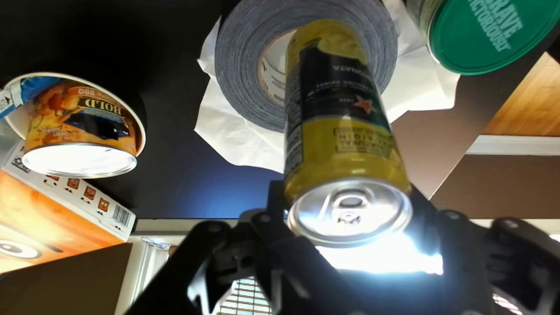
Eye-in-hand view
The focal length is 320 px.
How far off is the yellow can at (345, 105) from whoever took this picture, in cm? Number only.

15.1

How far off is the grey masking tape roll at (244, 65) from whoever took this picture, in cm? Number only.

27.3

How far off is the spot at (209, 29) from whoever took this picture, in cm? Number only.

29.2

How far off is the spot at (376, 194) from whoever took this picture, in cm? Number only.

13.4

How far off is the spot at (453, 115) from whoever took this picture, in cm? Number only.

37.6

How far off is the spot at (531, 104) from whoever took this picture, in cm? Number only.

131.8

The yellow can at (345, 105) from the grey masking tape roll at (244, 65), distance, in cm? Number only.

14.7

